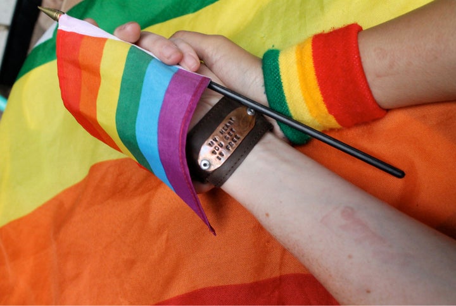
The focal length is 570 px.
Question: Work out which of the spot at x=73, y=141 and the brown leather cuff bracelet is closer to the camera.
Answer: The brown leather cuff bracelet is the nearer one.

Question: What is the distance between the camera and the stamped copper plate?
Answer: The camera is 39.1 cm from the stamped copper plate.

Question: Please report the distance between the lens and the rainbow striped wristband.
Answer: That's 39.1 cm.

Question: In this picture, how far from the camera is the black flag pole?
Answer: I'd say 37.2 cm.

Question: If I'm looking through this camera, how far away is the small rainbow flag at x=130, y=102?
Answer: Its depth is about 40.0 cm.

